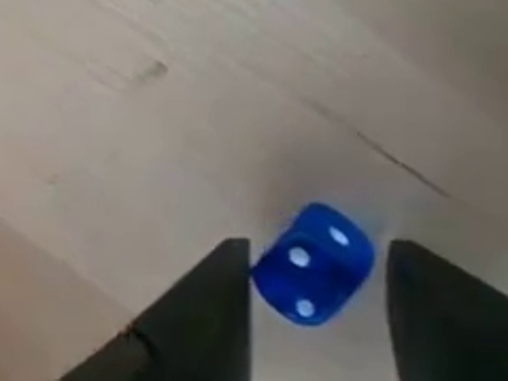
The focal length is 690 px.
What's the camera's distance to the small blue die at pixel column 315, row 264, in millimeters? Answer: I'd estimate 102 mm.
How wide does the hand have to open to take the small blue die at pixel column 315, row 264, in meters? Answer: The small blue die at pixel column 315, row 264: about 0.017 m.
